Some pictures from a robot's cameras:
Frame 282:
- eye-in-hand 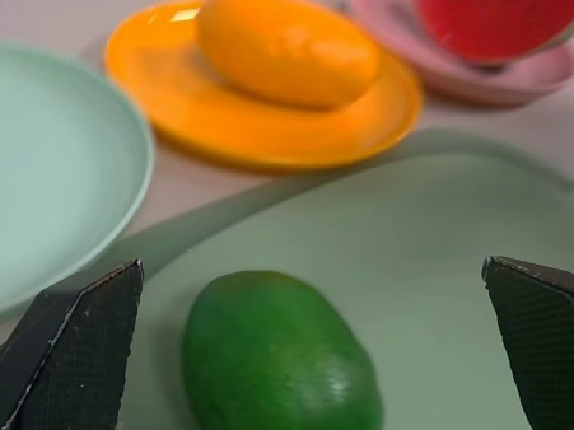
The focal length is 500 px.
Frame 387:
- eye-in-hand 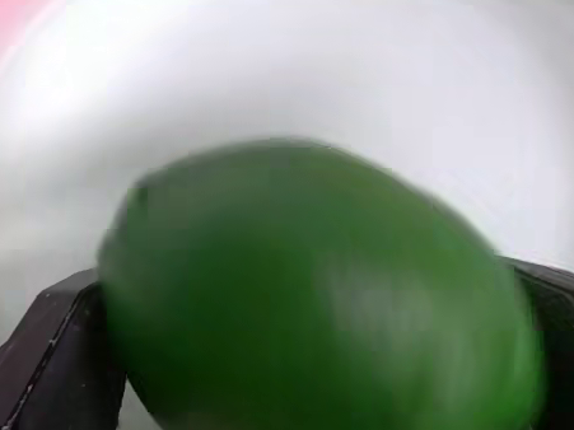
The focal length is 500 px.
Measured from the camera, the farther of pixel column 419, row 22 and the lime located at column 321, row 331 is pixel column 419, row 22.
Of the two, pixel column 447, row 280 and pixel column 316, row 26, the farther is pixel column 316, row 26.
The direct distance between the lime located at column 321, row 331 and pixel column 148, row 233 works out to 1 inch.
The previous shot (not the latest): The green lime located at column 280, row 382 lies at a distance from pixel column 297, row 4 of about 9 inches.
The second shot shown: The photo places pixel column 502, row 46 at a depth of 5 inches.
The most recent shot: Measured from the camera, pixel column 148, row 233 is 3 inches away.
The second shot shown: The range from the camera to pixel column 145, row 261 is 3 inches.
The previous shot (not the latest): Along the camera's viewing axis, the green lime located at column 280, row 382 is 5 inches out.
